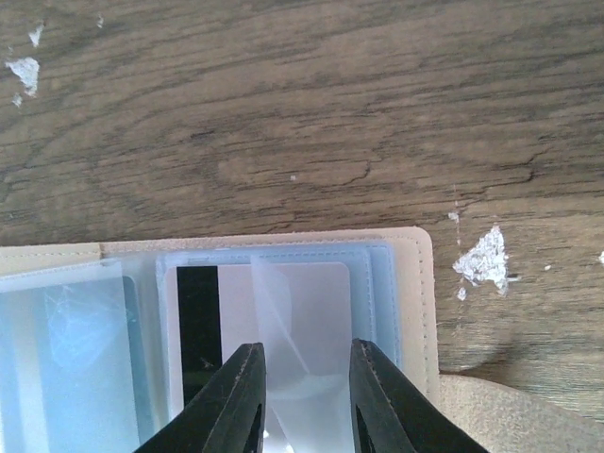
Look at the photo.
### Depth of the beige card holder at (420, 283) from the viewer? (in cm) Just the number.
10.2

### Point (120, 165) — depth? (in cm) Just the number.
12.2

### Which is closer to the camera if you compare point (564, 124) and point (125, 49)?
point (564, 124)

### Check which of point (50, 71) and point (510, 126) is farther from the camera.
point (50, 71)

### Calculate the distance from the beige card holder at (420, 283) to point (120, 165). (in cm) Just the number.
10.2

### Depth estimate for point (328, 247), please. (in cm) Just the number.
10.5

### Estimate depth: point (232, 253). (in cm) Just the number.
10.8

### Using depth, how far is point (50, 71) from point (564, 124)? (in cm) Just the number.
16.4

